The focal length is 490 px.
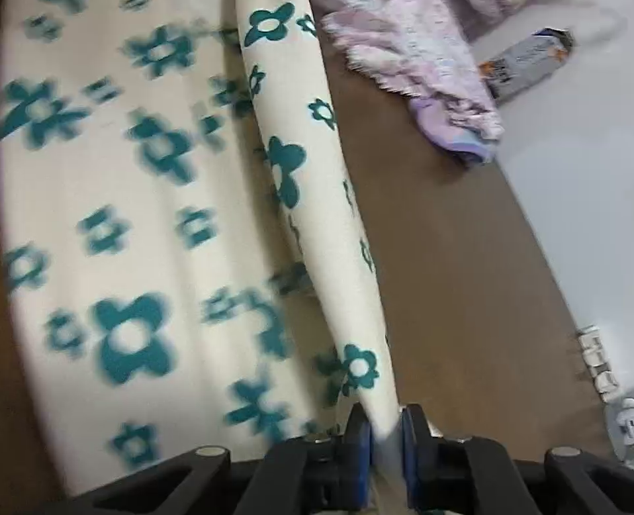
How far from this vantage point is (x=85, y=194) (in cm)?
14.1

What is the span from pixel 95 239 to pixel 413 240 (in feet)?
0.770

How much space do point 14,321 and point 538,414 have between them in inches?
15.30

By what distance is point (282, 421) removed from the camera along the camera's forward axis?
15.9 cm

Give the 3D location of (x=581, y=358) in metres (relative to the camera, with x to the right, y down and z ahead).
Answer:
(0.347, 0.131, 0.572)

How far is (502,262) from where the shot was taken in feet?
1.544

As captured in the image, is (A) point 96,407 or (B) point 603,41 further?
(B) point 603,41

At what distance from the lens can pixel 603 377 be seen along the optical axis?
0.575 metres

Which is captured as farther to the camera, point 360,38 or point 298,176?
point 360,38

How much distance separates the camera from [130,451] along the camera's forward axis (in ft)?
0.387

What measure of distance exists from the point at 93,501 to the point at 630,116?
29.60 inches

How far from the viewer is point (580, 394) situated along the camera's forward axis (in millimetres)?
497

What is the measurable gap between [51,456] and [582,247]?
699 millimetres

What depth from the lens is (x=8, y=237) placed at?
0.119 meters

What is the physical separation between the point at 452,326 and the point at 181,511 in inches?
10.88

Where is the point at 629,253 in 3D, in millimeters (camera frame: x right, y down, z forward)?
(438, -13, 594)

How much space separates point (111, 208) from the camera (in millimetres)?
146

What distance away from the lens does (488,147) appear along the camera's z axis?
0.493 metres

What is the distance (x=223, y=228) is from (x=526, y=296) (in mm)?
403

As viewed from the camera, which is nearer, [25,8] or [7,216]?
[7,216]

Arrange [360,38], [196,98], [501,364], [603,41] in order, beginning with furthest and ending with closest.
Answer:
[603,41] > [360,38] > [501,364] > [196,98]

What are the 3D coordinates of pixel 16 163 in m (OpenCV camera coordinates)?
(-0.092, -0.030, 0.127)

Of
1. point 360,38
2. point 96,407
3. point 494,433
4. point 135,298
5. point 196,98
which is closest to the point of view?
point 96,407
